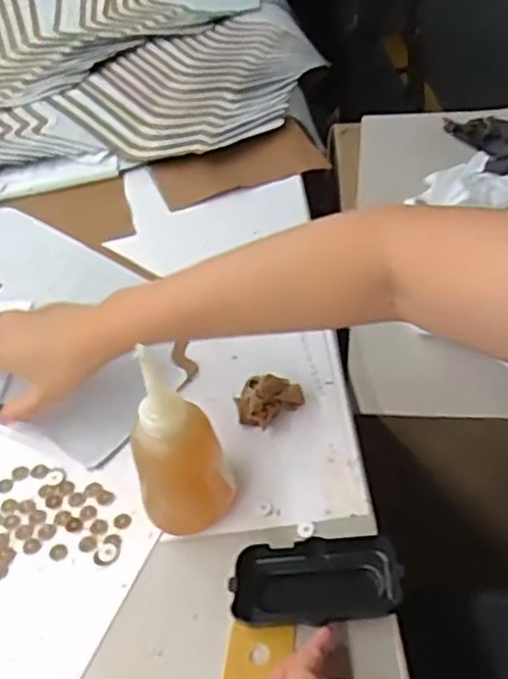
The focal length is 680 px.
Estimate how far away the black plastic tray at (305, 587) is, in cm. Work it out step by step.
Endpoints: (230, 585), (402, 579)
Real size ≈ 11.6 cm
Size in pixels = √((402 - 230)² + (585 - 579)²) = 172 px
Depth = focal length × real size / size in pixels = 680 × 11.6 / 172 = 45.9 cm
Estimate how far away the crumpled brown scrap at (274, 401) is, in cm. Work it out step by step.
Endpoints: (234, 401), (305, 401)
Real size ≈ 5.8 cm
Size in pixels = 305 - 234 = 71 px
Depth = focal length × real size / size in pixels = 680 × 5.8 / 71 = 55.5 cm
